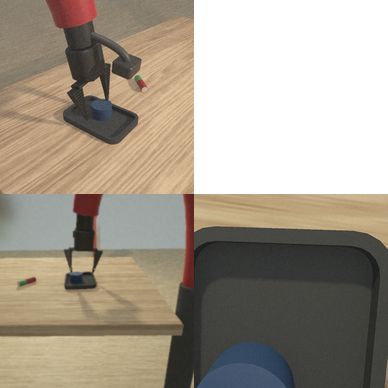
How far does the tray seen at <285, 303> lie from the point of view of this shot in m? Answer in a sentence.

The camera sees the tray seen at <285, 303> at a depth of 0.138 meters.

Can you estimate how far the point at <350, 206> is from the tray seen at <285, 303> in m? Answer in a sentence.

Measured point to point, the tray seen at <285, 303> and the point at <350, 206> are 0.058 meters apart.

How far from the camera would you say the point at <350, 206> is in m? Answer in a sentence.

The distance from the camera to the point at <350, 206> is 0.136 meters.

Length of the straight line joining the point at <336, 231> and the point at <358, 276> in m? Answer in a sentence.

The actual distance between the point at <336, 231> and the point at <358, 276> is close to 0.027 meters.

Estimate the distance that separates the point at <223, 283> and the point at <219, 340>. (Unit: m) Answer in a sentence.

A straight line from the point at <223, 283> to the point at <219, 340> would be 0.031 meters long.

Compute the depth of the point at <336, 231> in camera coordinates. (Unit: m) Answer in a sentence.

The point at <336, 231> appears at a camera distance of 0.124 meters.

I want to know how far the point at <358, 276> is from the camera. (Unit: m) Answer in a sentence.

The image puts the point at <358, 276> at a depth of 0.137 meters.

